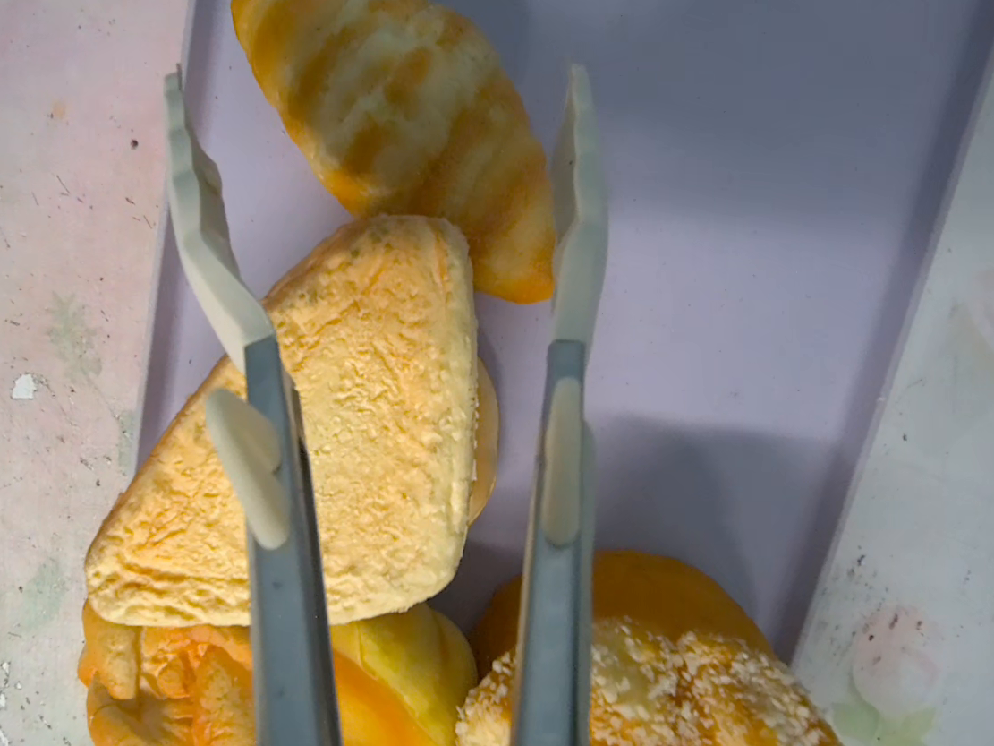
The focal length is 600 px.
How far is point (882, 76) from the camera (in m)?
0.21
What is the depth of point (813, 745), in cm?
16.3
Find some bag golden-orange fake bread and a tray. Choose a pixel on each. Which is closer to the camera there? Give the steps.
Bag golden-orange fake bread: at (384, 81), depth ~ 18.3 cm
Tray: at (777, 13), depth ~ 21.1 cm
Comparison: 18.3 < 21.1
Closer to the camera: bag golden-orange fake bread
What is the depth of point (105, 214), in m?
0.24
